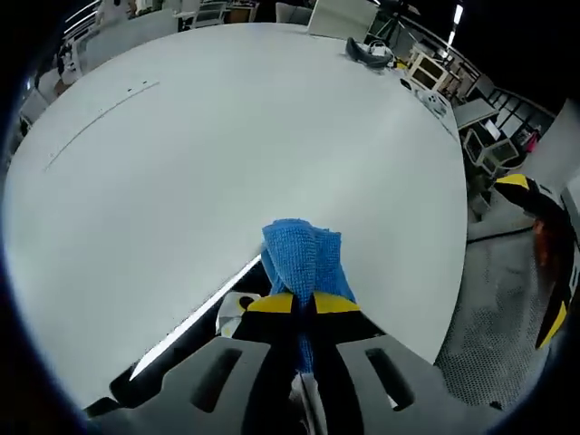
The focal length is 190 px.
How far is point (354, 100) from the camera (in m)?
0.32
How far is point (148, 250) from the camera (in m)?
0.12
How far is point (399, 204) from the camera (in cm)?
21.2
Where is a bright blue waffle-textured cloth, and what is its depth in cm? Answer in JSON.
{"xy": [301, 253], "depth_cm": 11.7}
